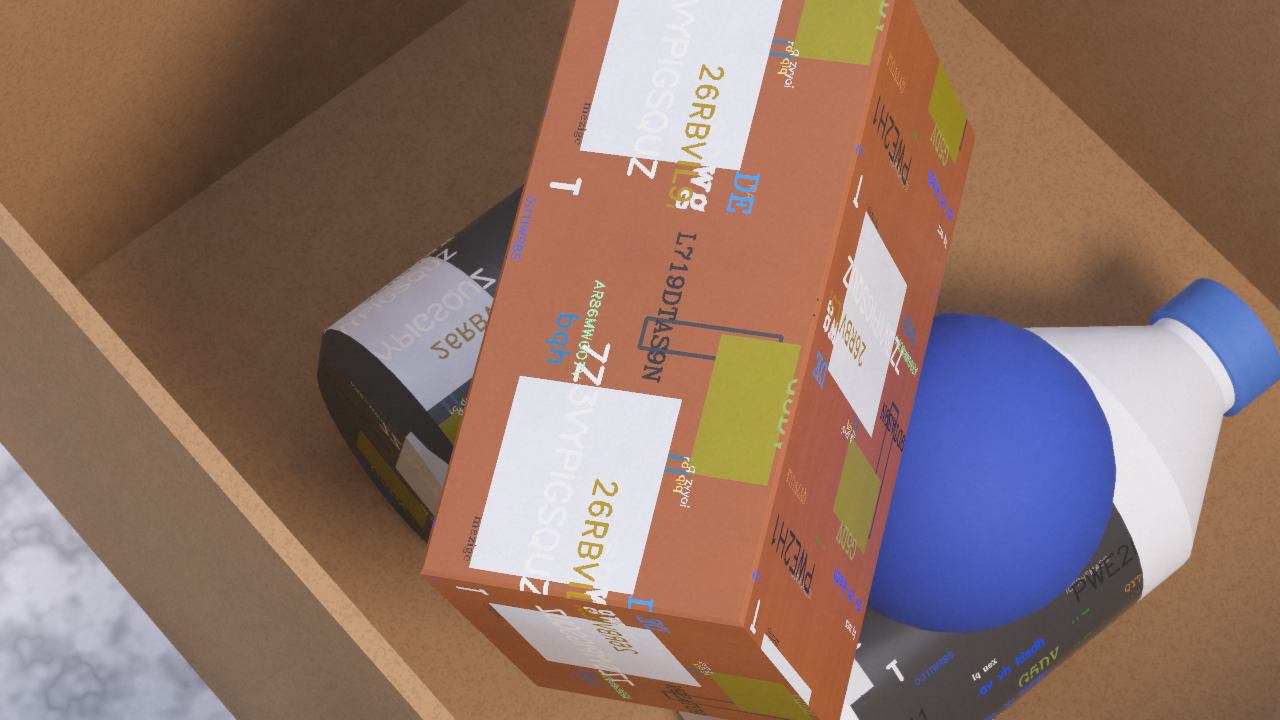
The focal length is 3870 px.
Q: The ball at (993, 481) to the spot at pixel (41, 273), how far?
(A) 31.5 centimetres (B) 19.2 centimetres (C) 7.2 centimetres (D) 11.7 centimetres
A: (B) 19.2 centimetres
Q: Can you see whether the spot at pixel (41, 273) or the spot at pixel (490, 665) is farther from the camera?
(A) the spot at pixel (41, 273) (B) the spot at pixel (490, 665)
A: (B) the spot at pixel (490, 665)
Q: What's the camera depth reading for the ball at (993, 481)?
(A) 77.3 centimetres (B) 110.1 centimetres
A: (A) 77.3 centimetres
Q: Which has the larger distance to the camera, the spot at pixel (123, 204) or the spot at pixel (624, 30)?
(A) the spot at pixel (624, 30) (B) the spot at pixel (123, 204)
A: (B) the spot at pixel (123, 204)
